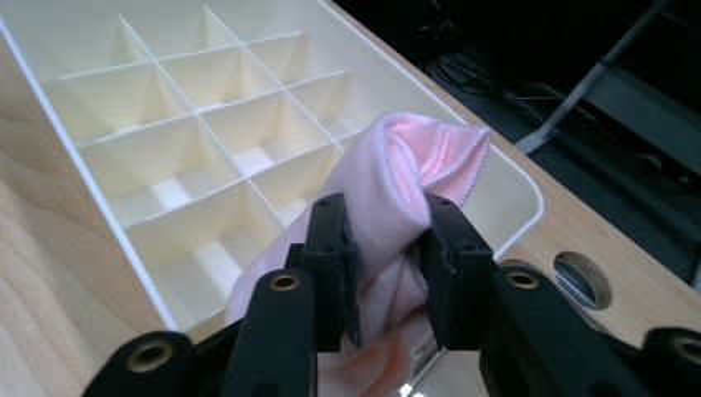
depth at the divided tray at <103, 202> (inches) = 5.4
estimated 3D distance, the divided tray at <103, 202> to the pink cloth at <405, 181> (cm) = 11.7
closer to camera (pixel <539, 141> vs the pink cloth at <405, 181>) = pink cloth at <405, 181>
